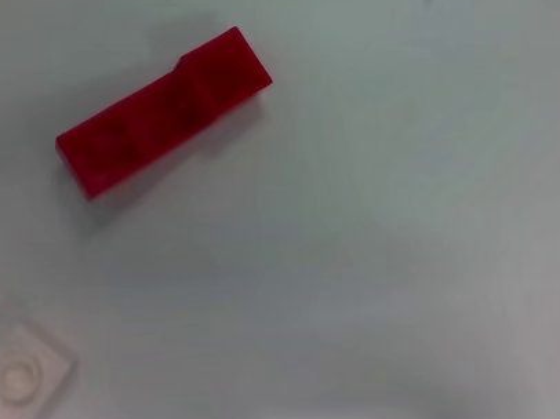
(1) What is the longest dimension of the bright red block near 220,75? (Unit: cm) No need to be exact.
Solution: 5 cm
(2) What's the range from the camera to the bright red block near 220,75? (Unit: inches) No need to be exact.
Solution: 7 in
